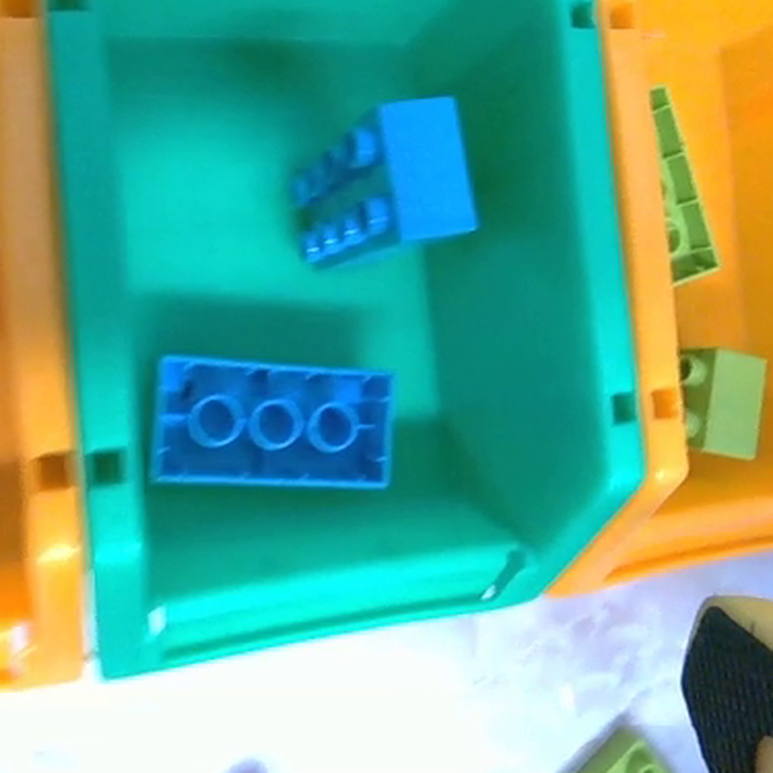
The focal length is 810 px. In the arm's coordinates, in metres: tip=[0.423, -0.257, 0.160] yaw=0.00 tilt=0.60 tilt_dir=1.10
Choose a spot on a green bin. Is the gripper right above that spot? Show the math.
Green bin: pixel (77, 248)
Spot straight below the gripper: (140, 497)
Gap right in the picture ≈ -0.021 m
Gap up in the picture ≈ 0.054 m
Picture right, in the arm's axes = (cos(yaw), sin(yaw)) = (cos(0.00), sin(0.00)) = (1.000, 0.000)
Picture up, in the arm's axes = (-sin(yaw), cos(yaw)) = (0.000, 1.000)
Move = gap right × picture right + gap up × picture up = -0.021 × (1.000, 0.000) + 0.054 × (0.000, 1.000) = (-0.021, 0.054) m
Goal = tip + move = (0.423, -0.257) + (-0.021, 0.054) = (0.402, -0.203) m
Distance to move = √((-0.021)² + 0.054²) = 0.058 m
Lined up (within 0.02 m)? 0.058 ≥ 0.02, so no
